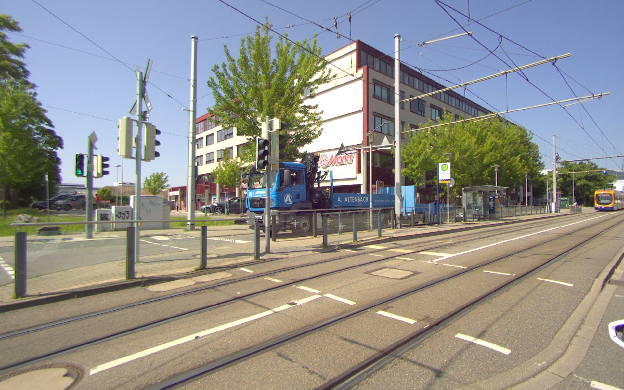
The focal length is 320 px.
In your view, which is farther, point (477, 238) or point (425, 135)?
point (425, 135)

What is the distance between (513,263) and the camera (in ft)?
24.6

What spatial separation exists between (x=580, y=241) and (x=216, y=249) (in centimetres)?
1220

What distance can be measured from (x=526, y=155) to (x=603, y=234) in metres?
37.0

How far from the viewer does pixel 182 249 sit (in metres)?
8.87

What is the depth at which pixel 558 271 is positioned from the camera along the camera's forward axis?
652 centimetres

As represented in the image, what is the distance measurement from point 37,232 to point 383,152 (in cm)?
3479

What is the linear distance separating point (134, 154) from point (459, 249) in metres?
8.98

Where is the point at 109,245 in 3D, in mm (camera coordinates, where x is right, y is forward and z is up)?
(-6313, 9864, -1441)

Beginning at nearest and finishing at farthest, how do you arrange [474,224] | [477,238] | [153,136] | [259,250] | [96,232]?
[153,136] → [259,250] → [477,238] → [96,232] → [474,224]

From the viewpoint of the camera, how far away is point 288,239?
10.6m

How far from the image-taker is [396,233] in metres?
12.4

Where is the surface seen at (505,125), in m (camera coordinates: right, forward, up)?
(24.58, 41.06, 8.89)

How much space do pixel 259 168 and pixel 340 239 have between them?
3596 mm

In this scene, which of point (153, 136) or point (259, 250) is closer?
point (153, 136)

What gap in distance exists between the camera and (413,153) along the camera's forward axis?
28.6 meters

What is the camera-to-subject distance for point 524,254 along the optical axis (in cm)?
848

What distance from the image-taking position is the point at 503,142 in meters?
40.1

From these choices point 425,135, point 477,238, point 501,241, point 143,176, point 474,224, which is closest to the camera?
point 501,241

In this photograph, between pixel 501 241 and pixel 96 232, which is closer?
pixel 501 241

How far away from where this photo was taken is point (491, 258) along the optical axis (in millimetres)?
7966

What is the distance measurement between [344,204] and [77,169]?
11154 mm

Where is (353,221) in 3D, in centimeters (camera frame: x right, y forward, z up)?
(136, 1120, -82)
